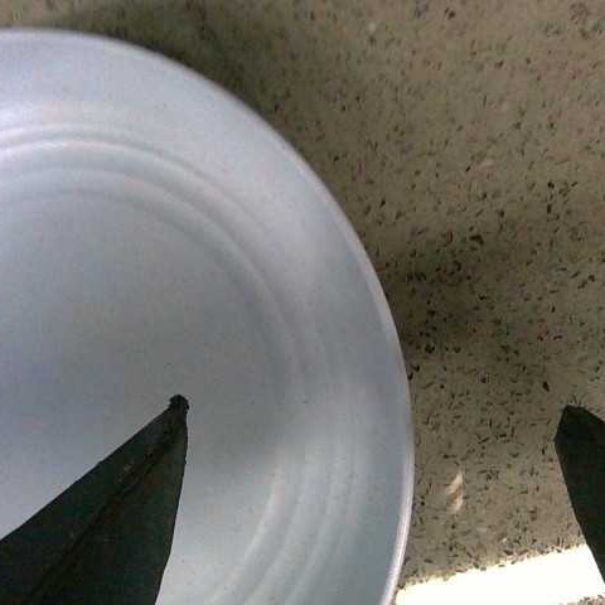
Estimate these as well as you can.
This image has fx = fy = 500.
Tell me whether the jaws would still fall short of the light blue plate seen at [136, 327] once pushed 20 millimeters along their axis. Yes
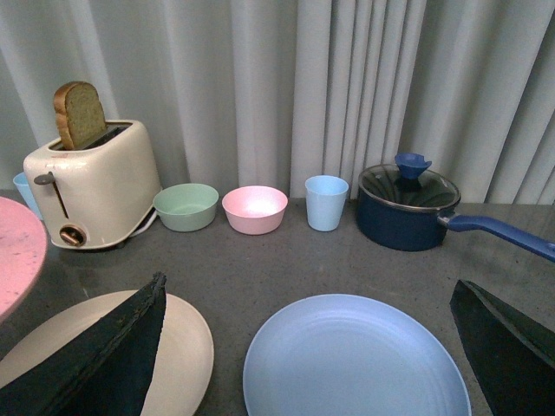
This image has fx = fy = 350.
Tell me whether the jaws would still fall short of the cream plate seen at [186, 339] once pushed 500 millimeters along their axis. No
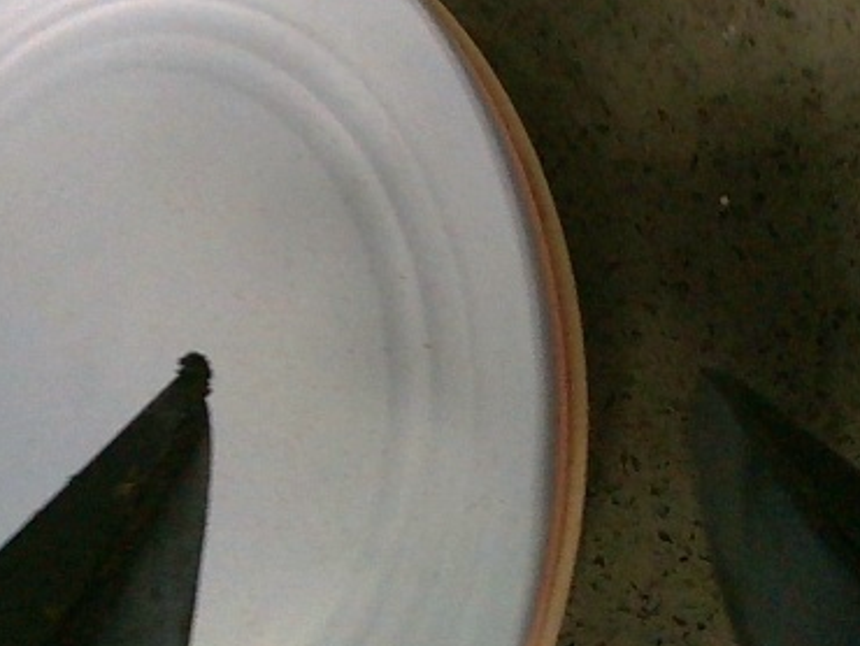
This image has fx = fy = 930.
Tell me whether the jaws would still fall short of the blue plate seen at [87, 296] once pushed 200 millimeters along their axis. No
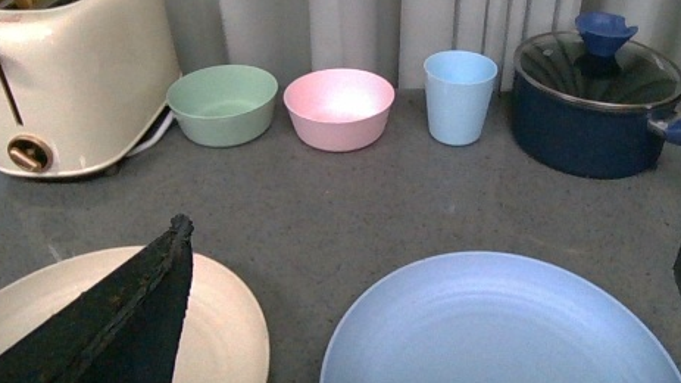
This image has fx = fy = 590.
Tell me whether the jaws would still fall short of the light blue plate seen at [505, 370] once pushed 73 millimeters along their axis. Yes
